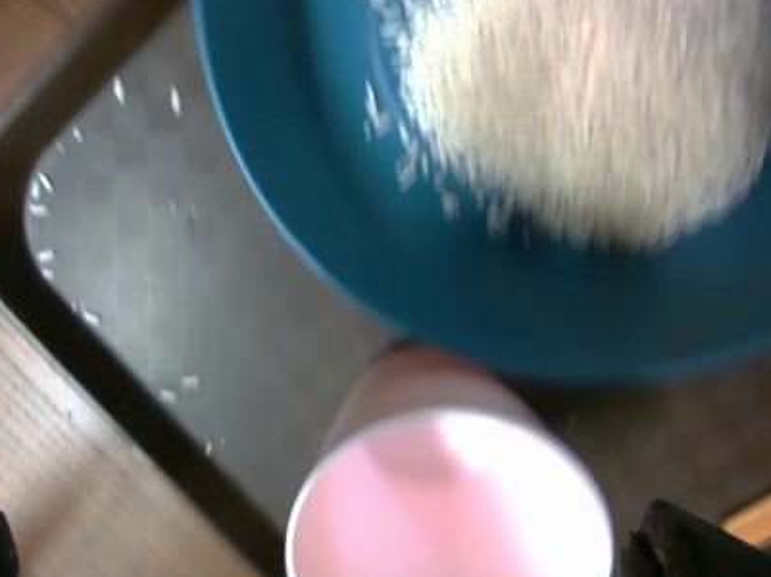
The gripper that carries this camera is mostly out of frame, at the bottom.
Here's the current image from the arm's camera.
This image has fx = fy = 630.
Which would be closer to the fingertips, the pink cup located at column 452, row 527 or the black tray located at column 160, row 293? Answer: the pink cup
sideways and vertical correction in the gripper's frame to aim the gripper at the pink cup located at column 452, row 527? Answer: 4.3 cm right and 6.4 cm down
